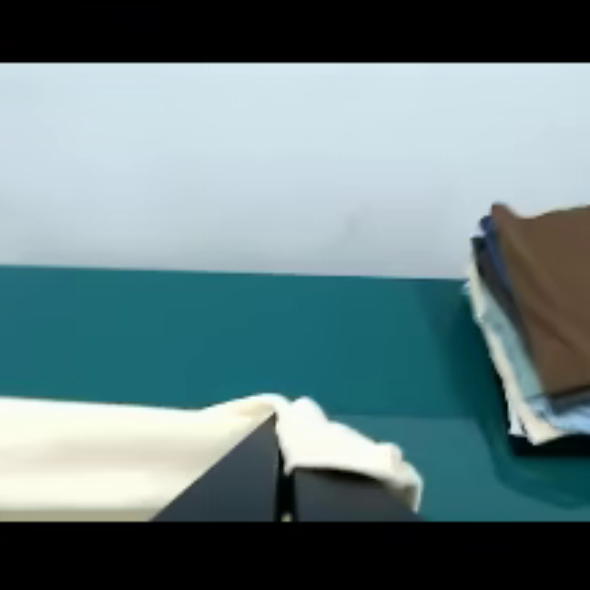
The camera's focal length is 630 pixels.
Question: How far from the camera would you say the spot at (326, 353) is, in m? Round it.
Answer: 0.50

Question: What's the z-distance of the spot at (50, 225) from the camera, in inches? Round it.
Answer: 26

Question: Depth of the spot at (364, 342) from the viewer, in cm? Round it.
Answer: 51

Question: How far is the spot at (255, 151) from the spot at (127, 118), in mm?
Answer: 126

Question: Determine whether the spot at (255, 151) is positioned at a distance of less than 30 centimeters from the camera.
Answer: No.

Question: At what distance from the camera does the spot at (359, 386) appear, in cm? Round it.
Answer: 47

